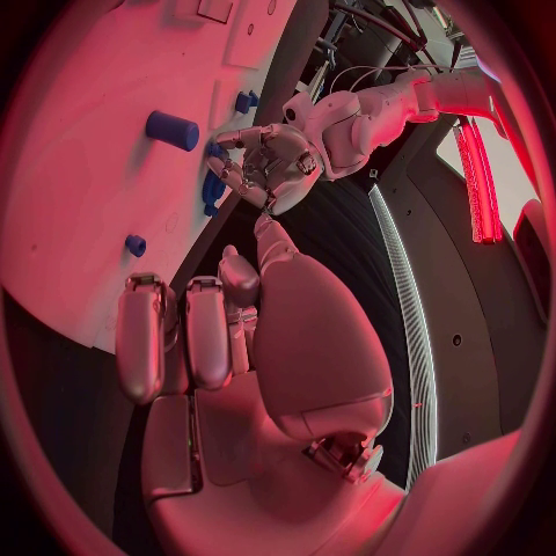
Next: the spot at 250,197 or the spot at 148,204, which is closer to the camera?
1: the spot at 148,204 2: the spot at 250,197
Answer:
1
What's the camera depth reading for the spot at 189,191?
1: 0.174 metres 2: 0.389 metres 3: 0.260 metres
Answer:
1
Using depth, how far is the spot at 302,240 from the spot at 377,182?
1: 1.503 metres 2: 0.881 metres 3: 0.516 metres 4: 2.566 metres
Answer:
4
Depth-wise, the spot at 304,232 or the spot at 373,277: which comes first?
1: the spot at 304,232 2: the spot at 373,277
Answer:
1
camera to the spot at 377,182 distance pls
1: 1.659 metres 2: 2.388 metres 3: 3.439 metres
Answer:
2
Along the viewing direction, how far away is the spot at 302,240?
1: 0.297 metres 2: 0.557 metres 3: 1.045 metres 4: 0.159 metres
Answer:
3
